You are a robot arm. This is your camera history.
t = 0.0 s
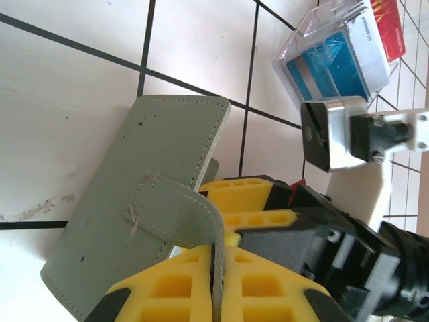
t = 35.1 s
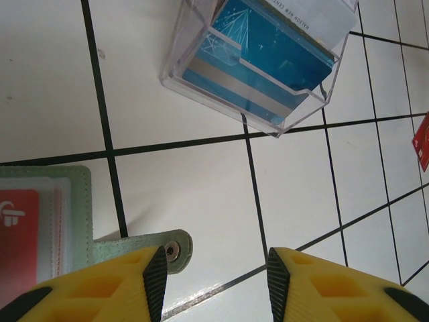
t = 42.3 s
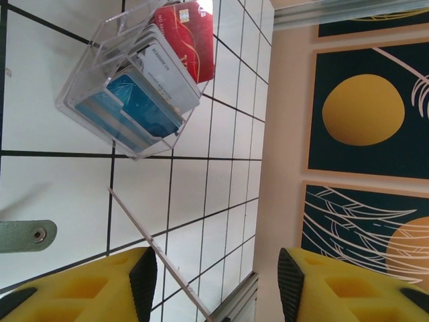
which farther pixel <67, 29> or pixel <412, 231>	pixel <412, 231>
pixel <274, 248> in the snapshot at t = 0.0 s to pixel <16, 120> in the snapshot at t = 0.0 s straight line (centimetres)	14.1
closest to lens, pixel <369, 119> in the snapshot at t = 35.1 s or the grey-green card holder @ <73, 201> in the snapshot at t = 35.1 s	grey-green card holder @ <73, 201> in the snapshot at t = 35.1 s
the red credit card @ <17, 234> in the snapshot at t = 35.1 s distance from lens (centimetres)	11.1
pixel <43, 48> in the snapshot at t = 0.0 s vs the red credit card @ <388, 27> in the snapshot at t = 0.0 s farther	red credit card @ <388, 27> in the snapshot at t = 0.0 s
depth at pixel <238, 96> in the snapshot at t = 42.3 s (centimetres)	53.5
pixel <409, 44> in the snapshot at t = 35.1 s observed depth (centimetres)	37.6
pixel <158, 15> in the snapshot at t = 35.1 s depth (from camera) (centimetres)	16.8
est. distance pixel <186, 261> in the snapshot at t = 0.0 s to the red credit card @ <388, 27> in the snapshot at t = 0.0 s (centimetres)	31.9
